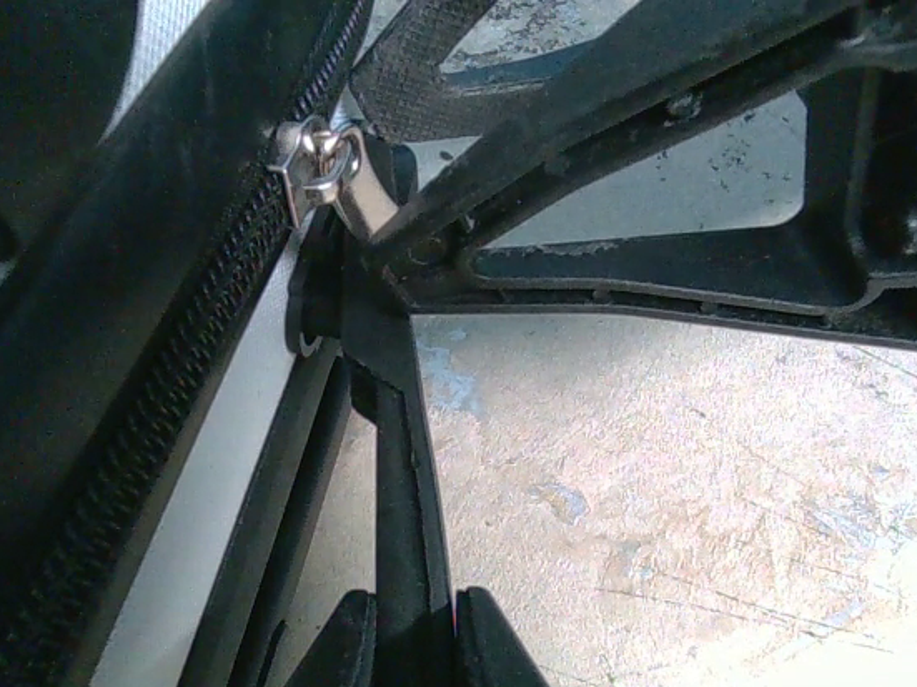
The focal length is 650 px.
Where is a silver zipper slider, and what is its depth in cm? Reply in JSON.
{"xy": [322, 165], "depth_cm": 9.9}
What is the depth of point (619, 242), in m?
0.10
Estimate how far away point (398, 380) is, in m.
0.10
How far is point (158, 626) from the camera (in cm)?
9.2
